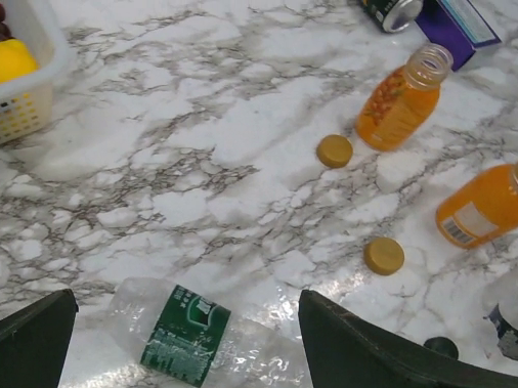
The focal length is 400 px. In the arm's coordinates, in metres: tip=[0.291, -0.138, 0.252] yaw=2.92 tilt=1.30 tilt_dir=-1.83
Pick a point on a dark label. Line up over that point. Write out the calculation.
Dark label: at (180, 350)
Spot straight below the gripper: (170, 371)
Offset right in the image ≈ 0.007 m
Offset up in the image ≈ 0.015 m
Image right, in the arm's axes = (cos(yaw), sin(yaw)) = (cos(2.92), sin(2.92)) = (-0.976, 0.220)
Image up, in the arm's axes = (-sin(yaw), cos(yaw)) = (-0.220, -0.976)
Move = offset right × image right + offset up × image up = 0.007 × (-0.976, 0.220) + 0.015 × (-0.220, -0.976) = (-0.010, -0.013) m
Target = tip + move = (0.291, -0.138) + (-0.010, -0.013) = (0.281, -0.151) m
Distance to move = √((-0.010)² + (-0.013)²) = 0.016 m
Already lined up (within 0.02 m)? 0.016 < 0.02, so yes
